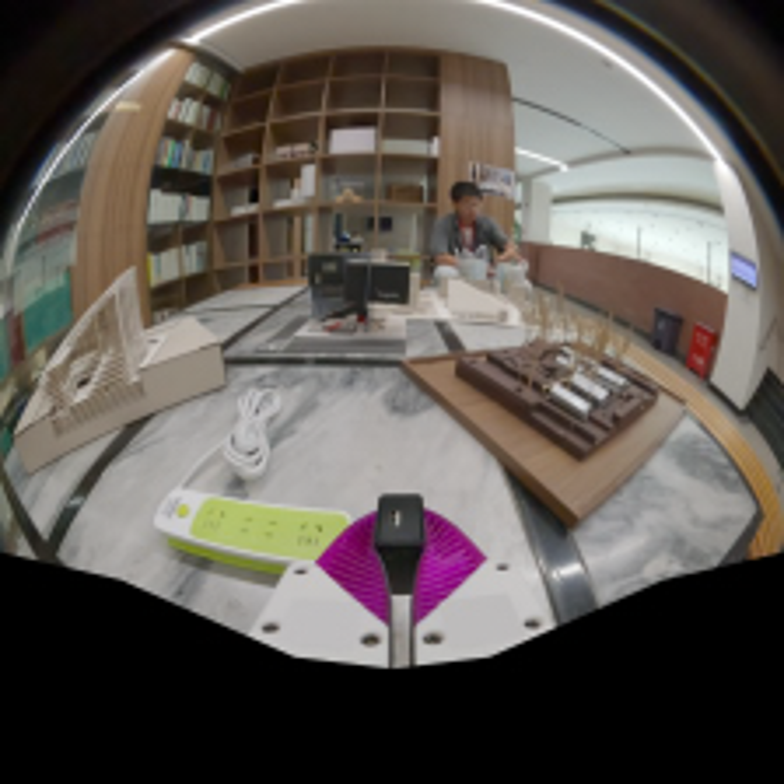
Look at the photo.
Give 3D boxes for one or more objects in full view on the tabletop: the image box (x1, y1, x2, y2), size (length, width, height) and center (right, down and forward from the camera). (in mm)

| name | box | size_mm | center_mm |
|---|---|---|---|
| green and white power strip | [154, 486, 350, 574] | [192, 58, 32] | [-135, 131, 229] |

